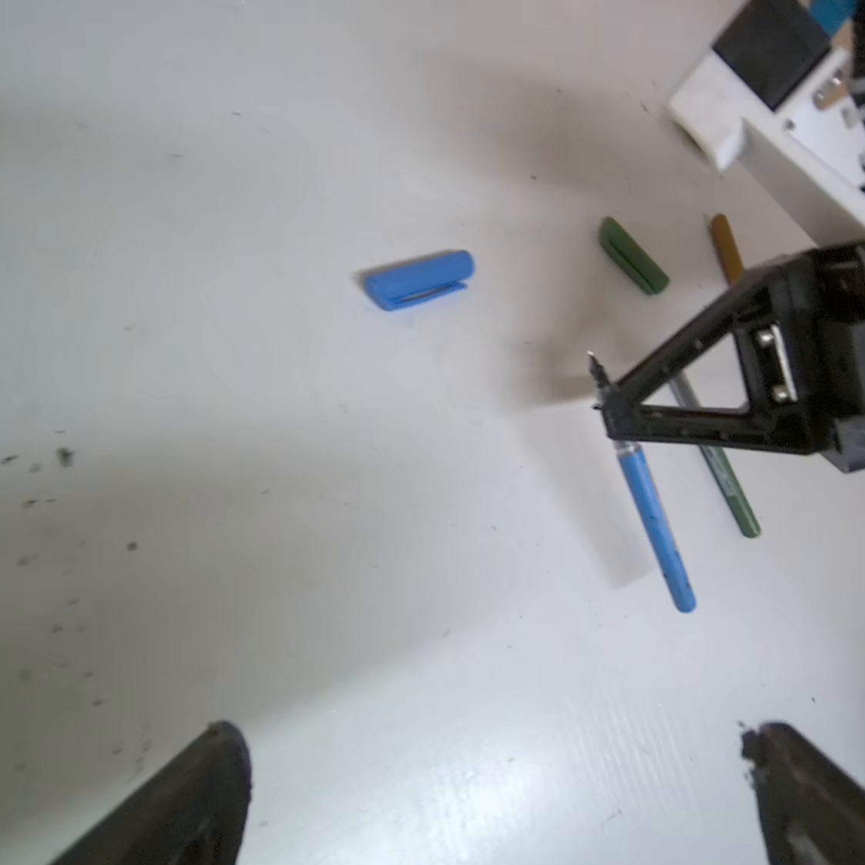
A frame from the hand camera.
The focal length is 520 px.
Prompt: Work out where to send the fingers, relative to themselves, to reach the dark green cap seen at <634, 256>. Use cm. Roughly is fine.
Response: right by 9; up by 5; forward by 29

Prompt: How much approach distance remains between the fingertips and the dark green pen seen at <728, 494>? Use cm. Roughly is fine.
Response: 22

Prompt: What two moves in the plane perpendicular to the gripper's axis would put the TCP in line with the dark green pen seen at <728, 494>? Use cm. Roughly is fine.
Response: right by 15; down by 8

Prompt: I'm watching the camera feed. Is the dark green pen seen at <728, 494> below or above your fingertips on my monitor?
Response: above

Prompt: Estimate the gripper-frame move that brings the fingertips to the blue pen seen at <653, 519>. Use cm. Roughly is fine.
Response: right by 7; down by 4; forward by 14

